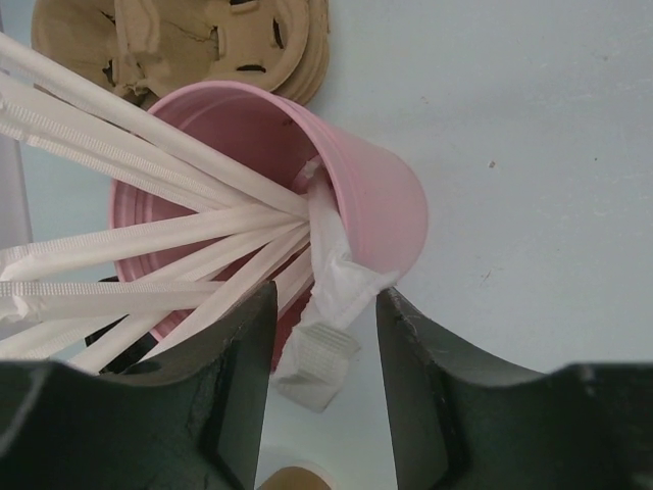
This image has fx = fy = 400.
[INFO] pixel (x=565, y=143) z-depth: 231 mm.
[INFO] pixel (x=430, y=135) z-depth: 258 mm.
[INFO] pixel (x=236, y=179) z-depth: 170 mm.
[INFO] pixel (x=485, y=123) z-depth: 246 mm.
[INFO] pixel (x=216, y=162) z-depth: 164 mm.
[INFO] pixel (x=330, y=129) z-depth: 144 mm.
